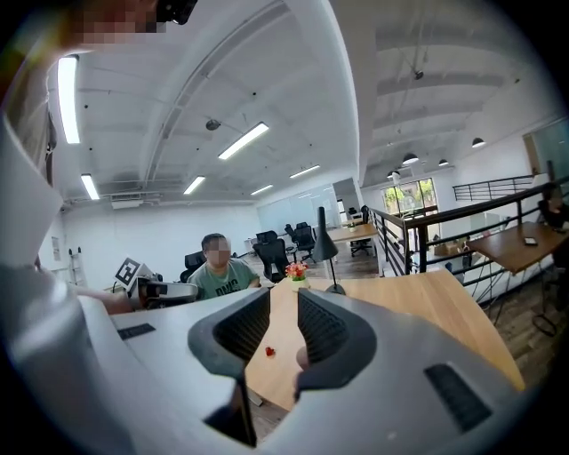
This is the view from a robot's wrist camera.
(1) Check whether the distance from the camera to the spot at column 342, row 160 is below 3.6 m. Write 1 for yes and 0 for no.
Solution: 0
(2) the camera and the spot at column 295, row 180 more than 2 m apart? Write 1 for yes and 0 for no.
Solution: 1
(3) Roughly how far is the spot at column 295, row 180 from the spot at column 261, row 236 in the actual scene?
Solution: 4.55 m
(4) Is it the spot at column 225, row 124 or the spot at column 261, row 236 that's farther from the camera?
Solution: I'd go with the spot at column 225, row 124.
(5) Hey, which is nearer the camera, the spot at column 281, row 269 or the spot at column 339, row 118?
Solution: It looks like the spot at column 281, row 269 is nearer.
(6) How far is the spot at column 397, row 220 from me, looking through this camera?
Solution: About 1.09 m from the camera.
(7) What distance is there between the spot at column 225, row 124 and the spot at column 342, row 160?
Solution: Best guess: 4.32 m.
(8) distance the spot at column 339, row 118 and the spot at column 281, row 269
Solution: roughly 4.02 m
